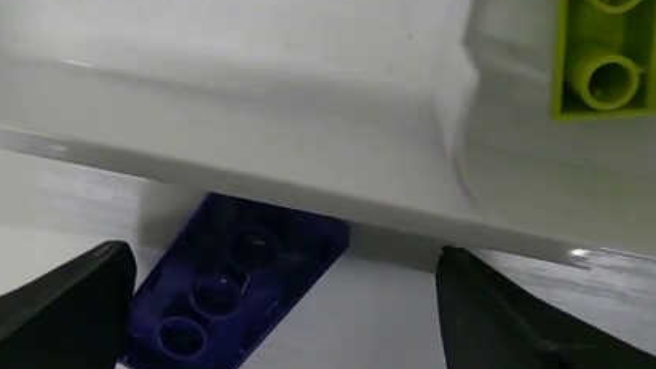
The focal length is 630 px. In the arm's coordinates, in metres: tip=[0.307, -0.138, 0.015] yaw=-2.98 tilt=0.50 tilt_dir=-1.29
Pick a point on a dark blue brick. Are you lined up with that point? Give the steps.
Dark blue brick: pixel (232, 296)
Going straight down, the gripper lands at: (277, 259)
Error right in the image ≈ -0.009 m
Error up in the image ≈ -0.005 m
Image right, in the arm's axes = (cos(yaw), sin(yaw)) = (cos(-2.98), sin(-2.98)) = (-0.987, -0.161)
Image up, in the arm's axes = (-sin(yaw), cos(yaw)) = (0.161, -0.987)
Move = error right · image right + error up · image up = -0.009 · (-0.987, -0.161) + (-0.005) · (0.161, -0.987) = (0.008, 0.006) m
Target = tip + move = (0.307, -0.138) + (0.008, 0.006) = (0.315, -0.132) m
Distance to move = √(0.008² + 0.006²) = 0.010 m
Lined up (within 0.02 m)? 0.010 < 0.02, so yes
